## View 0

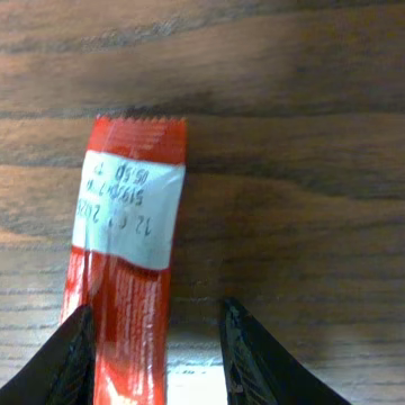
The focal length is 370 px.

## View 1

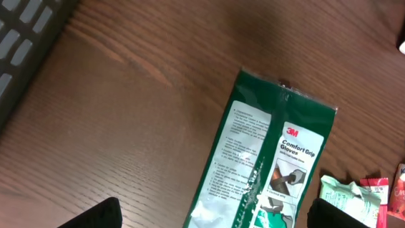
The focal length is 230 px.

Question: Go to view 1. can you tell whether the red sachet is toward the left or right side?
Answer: Right.

